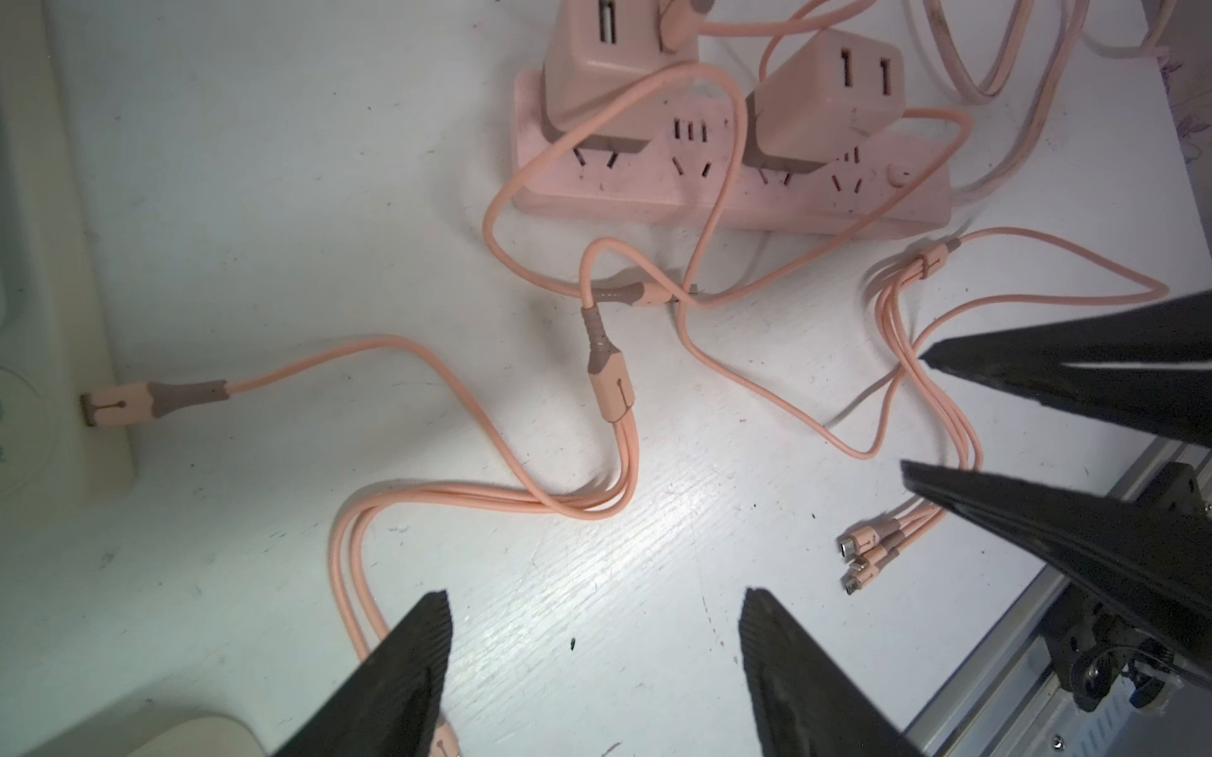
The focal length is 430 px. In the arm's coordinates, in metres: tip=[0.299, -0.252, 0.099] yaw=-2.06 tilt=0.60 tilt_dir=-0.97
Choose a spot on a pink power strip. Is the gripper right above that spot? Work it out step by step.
Pink power strip: at (658, 185)
Where the gripper would land: (537, 515)
Offset right in the image ~ 0.044 m
Offset up in the image ~ 0.125 m
Image right, in the arm's axes = (cos(yaw), sin(yaw)) = (cos(-2.06), sin(-2.06)) = (-0.470, -0.883)
Image up, in the arm's axes = (-sin(yaw), cos(yaw)) = (0.883, -0.470)
Move = offset right * image right + offset up * image up = 0.044 * (-0.470, -0.883) + 0.125 * (0.883, -0.470) = (0.090, -0.098) m
Target = tip + move = (0.299, -0.252) + (0.090, -0.098) = (0.389, -0.350) m
Length of the move = sqrt(0.090**2 + (-0.098)**2) = 0.133 m
Lined up (within 0.02 m)? 0.133 >= 0.02, so no
